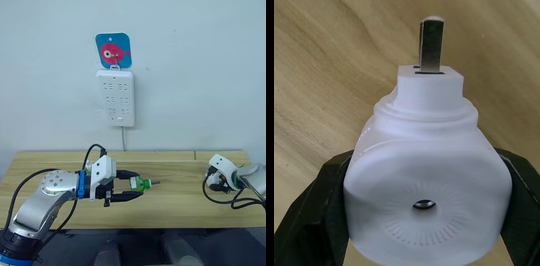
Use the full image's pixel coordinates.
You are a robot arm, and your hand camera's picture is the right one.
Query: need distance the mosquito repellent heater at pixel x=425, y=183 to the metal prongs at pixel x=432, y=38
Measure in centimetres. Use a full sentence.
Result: As the crow flies, the mosquito repellent heater at pixel x=425, y=183 to the metal prongs at pixel x=432, y=38 is 5 cm.
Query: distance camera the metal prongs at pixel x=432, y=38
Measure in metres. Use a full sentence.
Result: The camera sees the metal prongs at pixel x=432, y=38 at a depth of 0.07 m.
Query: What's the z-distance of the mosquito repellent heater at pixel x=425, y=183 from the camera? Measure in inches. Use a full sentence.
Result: The estimated depth of the mosquito repellent heater at pixel x=425, y=183 from the camera is 3 in.
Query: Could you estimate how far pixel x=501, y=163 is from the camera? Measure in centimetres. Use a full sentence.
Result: In camera coordinates, pixel x=501, y=163 has a depth of 7 cm.
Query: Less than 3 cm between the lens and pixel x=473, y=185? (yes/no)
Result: No
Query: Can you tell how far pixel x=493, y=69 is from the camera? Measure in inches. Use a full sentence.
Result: The camera sees pixel x=493, y=69 at a depth of 4 in.
